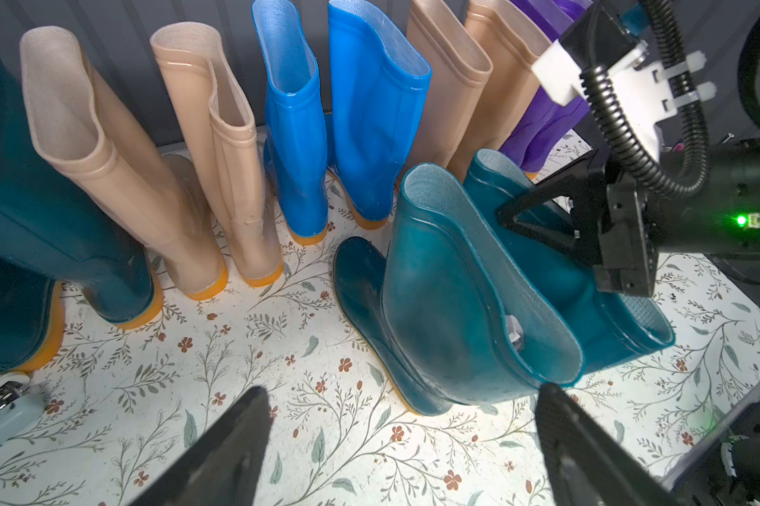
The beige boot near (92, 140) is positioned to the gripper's left.
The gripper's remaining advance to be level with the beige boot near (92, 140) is 16cm.
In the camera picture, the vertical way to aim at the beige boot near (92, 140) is up.
